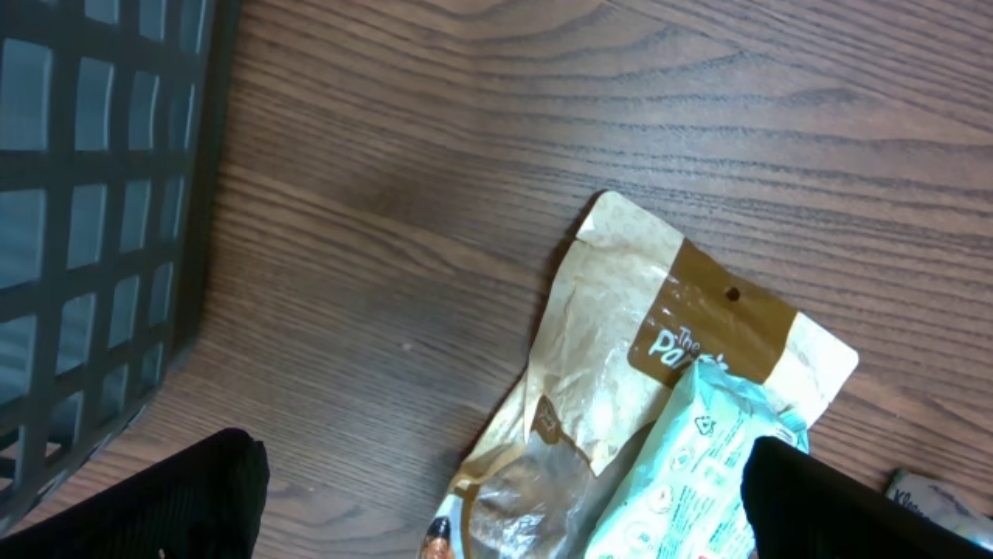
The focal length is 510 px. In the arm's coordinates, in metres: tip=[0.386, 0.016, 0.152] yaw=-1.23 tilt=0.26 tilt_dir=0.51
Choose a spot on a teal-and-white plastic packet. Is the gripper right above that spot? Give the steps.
Teal-and-white plastic packet: at (674, 513)
Spot straight below the gripper: (510, 287)
Error right in the image ~ 0.072 m
Error up in the image ~ -0.086 m
Image right, in the arm's axes = (cos(yaw), sin(yaw)) = (cos(-1.23), sin(-1.23)) = (0.334, -0.942)
Image up, in the arm's axes = (-sin(yaw), cos(yaw)) = (0.942, 0.334)
Move = error right * image right + error up * image up = 0.072 * (0.334, -0.942) + (-0.086) * (0.942, 0.334) = (-0.057, -0.097) m
Goal = tip + move = (0.386, 0.016) + (-0.057, -0.097) = (0.329, -0.081) m
Length of the move = sqrt((-0.057)**2 + (-0.097)**2) = 0.113 m
Lined up (within 0.02 m)? 0.113 >= 0.02, so no
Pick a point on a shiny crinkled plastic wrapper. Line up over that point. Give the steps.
Shiny crinkled plastic wrapper: at (649, 309)
Spot straight below the gripper: (510, 287)
Error right in the image ~ 0.062 m
Error up in the image ~ -0.003 m
Image right, in the arm's axes = (cos(yaw), sin(yaw)) = (cos(-1.23), sin(-1.23)) = (0.334, -0.942)
Image up, in the arm's axes = (-sin(yaw), cos(yaw)) = (0.942, 0.334)
Move = error right * image right + error up * image up = 0.062 * (0.334, -0.942) + (-0.003) * (0.942, 0.334) = (0.018, -0.059) m
Goal = tip + move = (0.386, 0.016) + (0.018, -0.059) = (0.404, -0.043) m
Length of the move = sqrt(0.018**2 + (-0.059)**2) = 0.062 m
Lined up before the move (within 0.02 m)? 0.062 >= 0.02, so no
